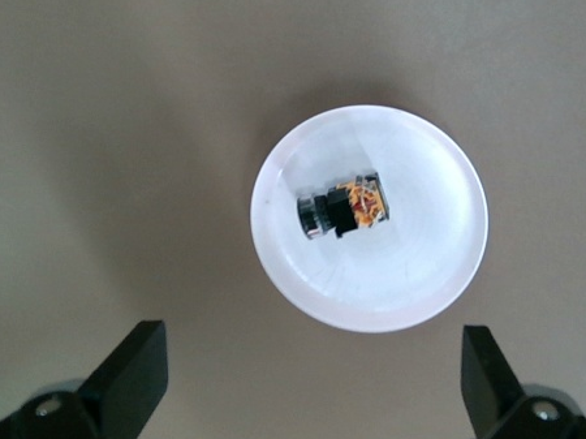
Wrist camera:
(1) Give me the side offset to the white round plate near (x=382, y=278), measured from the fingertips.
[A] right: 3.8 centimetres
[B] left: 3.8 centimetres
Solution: A
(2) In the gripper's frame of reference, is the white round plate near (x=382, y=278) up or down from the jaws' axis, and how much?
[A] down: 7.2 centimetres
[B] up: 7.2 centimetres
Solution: A
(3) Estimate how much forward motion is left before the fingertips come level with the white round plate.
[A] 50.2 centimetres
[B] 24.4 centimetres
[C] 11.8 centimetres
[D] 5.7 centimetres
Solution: B
